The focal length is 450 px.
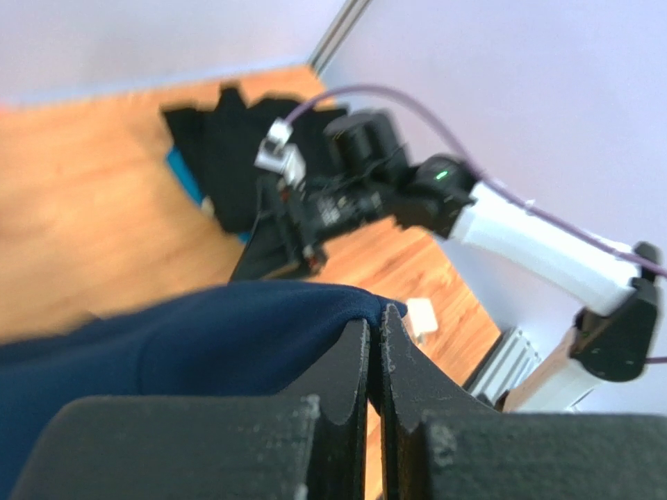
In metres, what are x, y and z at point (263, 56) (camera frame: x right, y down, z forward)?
(-0.129, -0.364, 0.866)

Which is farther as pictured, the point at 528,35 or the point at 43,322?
the point at 528,35

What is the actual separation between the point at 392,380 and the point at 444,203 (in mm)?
371

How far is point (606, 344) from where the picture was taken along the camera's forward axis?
0.418m

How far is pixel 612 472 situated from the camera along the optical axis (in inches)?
1.10

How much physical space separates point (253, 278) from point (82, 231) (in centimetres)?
26.3

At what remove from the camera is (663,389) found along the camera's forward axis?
718 mm

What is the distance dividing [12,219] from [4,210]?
1.3cm

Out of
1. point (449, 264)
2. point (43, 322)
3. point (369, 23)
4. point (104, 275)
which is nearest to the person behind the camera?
point (43, 322)

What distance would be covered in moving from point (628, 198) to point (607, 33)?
0.243 m

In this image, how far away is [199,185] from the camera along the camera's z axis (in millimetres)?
659

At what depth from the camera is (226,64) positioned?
81.9 centimetres

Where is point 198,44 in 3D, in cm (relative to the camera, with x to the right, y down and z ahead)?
(-20.9, -32.0, 72.7)

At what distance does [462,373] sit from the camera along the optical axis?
0.820 m

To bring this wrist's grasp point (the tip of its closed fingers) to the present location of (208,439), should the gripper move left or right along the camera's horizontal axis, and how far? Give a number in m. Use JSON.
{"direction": "left", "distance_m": 0.023}

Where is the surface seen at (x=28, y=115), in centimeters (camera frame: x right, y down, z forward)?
(-39.9, -17.6, 63.2)

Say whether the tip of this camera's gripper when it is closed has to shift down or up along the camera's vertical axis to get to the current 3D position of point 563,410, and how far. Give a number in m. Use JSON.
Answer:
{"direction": "down", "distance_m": 0.170}

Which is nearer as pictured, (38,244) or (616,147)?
(38,244)

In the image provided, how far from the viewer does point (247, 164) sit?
660 millimetres

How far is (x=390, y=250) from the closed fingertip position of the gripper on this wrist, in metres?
0.723

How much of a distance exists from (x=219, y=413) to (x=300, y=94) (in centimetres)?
95.5

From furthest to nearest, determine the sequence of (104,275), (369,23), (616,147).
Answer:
1. (369,23)
2. (616,147)
3. (104,275)

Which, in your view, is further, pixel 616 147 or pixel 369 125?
pixel 616 147

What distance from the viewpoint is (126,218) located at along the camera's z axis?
24.95 inches

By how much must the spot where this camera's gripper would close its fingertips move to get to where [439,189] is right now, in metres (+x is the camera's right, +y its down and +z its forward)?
(0.089, -0.079, 0.284)

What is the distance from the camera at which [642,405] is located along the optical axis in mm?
755

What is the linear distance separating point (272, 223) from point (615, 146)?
528mm
